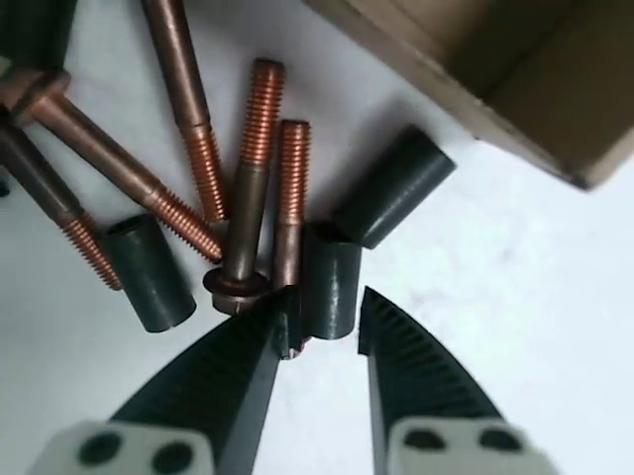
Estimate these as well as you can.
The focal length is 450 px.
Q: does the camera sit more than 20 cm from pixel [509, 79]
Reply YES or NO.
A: NO
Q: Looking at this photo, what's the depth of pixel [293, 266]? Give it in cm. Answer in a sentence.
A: I'd estimate 14.0 cm.
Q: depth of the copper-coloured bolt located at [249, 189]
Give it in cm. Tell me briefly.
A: 13.0 cm.
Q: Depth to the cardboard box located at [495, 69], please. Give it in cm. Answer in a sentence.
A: It's about 12.3 cm away.
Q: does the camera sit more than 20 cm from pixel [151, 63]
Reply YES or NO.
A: NO
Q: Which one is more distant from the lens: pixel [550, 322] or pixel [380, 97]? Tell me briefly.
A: Pixel [550, 322], I'd say.
